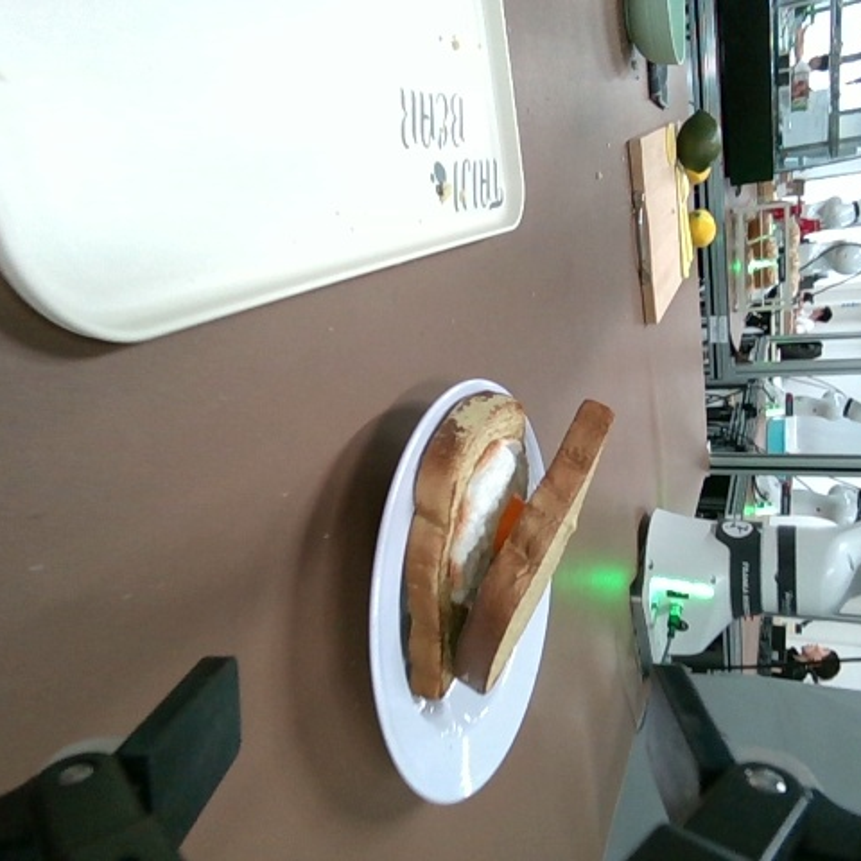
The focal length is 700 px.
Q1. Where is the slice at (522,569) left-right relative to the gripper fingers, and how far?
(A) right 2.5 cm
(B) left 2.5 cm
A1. A

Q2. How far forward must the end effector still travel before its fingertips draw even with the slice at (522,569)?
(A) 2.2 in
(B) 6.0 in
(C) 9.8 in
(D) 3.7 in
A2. B

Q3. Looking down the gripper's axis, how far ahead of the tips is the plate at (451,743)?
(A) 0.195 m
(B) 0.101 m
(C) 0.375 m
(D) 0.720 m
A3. A

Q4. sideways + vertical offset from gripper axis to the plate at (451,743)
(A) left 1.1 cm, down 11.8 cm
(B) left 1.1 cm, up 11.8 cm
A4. A

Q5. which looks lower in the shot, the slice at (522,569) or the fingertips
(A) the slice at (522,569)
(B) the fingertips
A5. B

